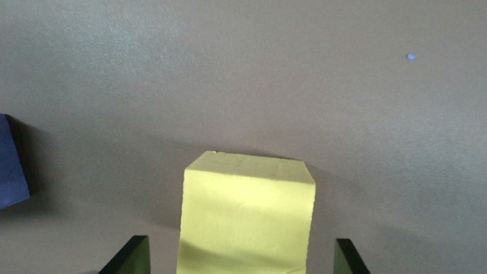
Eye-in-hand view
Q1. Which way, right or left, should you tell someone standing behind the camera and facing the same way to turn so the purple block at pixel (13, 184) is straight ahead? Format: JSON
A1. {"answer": "left"}

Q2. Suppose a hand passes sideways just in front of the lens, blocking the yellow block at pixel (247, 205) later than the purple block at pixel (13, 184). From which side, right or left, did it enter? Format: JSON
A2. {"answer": "left"}

